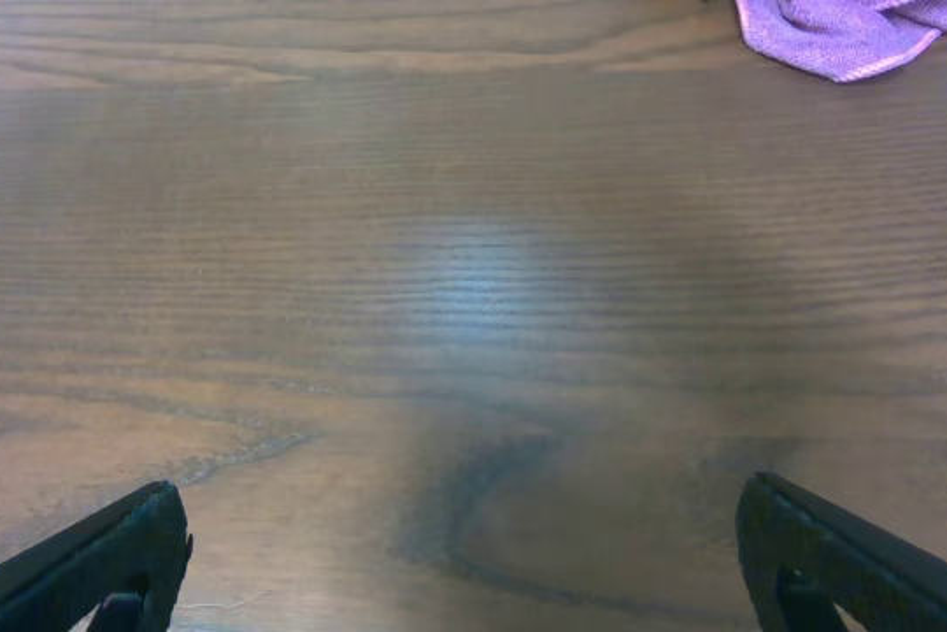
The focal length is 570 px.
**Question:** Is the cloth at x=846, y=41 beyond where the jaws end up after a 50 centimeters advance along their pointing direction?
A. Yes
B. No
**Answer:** B.

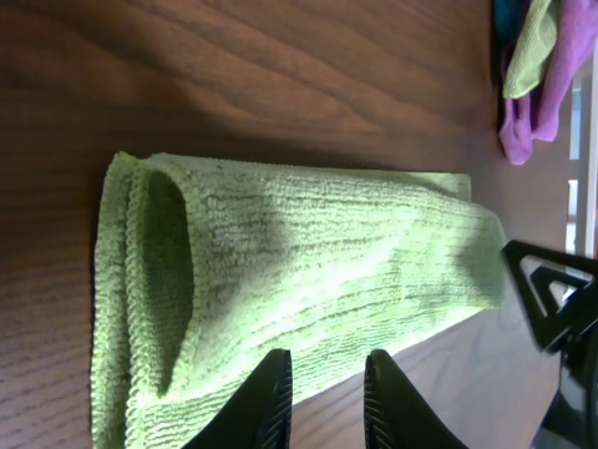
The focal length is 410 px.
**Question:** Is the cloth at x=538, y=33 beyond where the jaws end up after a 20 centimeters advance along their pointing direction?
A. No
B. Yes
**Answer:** B.

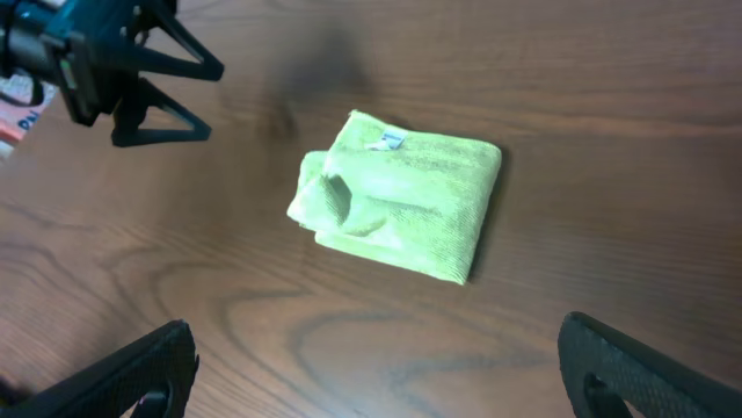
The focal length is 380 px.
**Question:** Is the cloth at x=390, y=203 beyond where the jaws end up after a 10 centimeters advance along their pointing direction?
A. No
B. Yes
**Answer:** B.

